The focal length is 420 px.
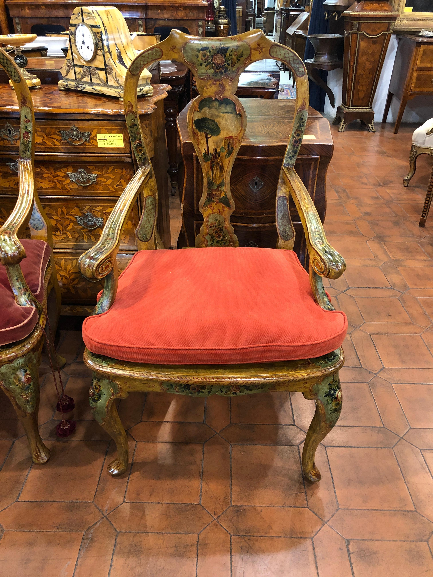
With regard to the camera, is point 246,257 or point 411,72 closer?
point 246,257

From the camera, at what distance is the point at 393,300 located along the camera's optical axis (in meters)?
2.25

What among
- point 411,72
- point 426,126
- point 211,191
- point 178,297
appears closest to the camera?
point 178,297

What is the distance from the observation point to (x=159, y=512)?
1.33 m

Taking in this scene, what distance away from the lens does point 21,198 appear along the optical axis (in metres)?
1.44

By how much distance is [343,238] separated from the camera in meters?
2.79

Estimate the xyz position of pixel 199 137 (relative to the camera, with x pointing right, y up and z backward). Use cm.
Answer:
(-6, 50, -139)

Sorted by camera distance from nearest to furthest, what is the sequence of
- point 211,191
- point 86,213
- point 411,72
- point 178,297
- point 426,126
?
point 178,297
point 211,191
point 86,213
point 426,126
point 411,72

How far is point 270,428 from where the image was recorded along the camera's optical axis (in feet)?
5.23

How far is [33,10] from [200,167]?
3.00 meters

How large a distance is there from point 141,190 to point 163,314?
55 cm

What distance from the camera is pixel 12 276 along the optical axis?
126cm

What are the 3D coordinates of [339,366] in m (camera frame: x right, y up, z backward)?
(0.34, -0.21, -1.16)

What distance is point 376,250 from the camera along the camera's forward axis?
8.74 ft

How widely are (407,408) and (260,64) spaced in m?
3.20

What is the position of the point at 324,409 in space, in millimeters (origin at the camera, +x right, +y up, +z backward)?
(310, -346, -1205)

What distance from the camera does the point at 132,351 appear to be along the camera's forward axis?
1.09 meters

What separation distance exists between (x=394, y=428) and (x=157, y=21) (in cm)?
367

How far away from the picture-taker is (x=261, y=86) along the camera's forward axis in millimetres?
2723

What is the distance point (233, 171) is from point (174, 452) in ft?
3.60

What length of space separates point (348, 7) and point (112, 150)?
423 centimetres

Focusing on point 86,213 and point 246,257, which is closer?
point 246,257

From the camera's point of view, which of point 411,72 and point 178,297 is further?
point 411,72
